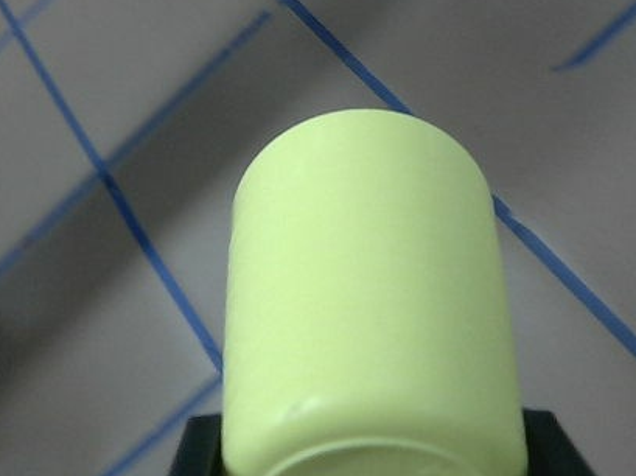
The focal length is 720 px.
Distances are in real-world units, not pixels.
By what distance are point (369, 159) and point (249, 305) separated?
1.65 inches

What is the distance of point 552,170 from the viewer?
509 millimetres

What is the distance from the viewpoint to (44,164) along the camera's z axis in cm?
71.8

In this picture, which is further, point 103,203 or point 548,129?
point 103,203

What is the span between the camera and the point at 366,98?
0.59 m

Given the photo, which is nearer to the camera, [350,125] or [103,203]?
[350,125]

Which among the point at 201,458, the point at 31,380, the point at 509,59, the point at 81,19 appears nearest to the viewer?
the point at 201,458

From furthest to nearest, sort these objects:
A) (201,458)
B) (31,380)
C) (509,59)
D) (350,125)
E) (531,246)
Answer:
1. (31,380)
2. (509,59)
3. (531,246)
4. (350,125)
5. (201,458)

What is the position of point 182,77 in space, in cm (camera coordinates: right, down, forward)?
(-12.8, -15.2, 67.5)

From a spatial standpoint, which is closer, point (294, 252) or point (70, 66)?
point (294, 252)

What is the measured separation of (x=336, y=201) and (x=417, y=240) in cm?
1.9

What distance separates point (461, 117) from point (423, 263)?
42.7 cm

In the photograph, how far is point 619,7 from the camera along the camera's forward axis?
1.705ft

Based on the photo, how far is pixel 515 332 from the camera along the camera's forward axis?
490 mm

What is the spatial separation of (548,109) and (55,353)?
461 mm

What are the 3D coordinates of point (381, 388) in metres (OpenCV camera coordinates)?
(0.011, 0.025, 0.124)

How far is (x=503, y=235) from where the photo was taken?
511 millimetres

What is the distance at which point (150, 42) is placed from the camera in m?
0.70

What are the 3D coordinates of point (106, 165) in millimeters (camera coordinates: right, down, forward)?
(-201, -69, 683)

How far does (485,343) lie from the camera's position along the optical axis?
0.14m

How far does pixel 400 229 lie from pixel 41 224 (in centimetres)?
61.7

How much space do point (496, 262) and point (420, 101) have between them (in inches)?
16.66

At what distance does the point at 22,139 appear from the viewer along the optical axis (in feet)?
2.43
